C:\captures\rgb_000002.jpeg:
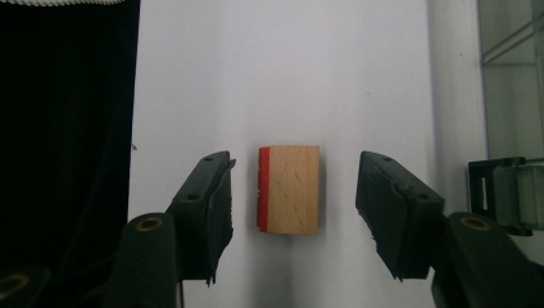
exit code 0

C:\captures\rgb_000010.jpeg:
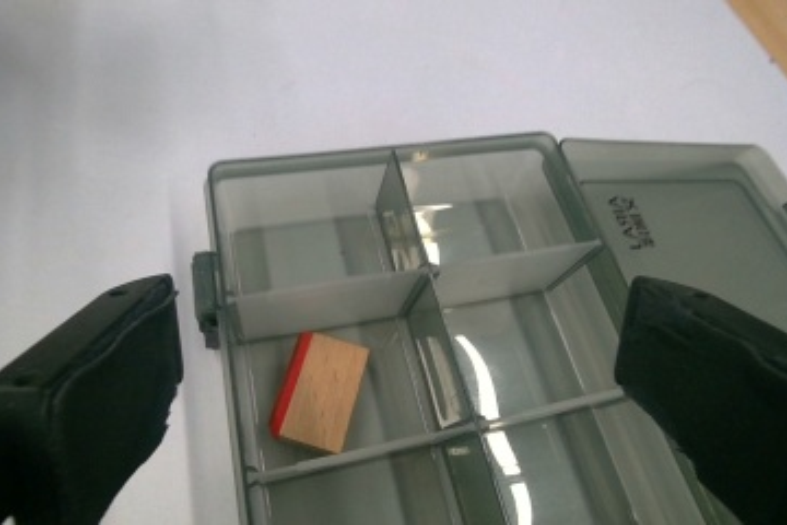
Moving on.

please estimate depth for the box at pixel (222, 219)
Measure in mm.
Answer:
Roughly 151mm.
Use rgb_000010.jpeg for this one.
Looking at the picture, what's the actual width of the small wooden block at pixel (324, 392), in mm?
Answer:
My estimate is 24mm.
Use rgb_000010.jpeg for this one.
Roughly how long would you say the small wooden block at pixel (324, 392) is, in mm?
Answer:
35mm.
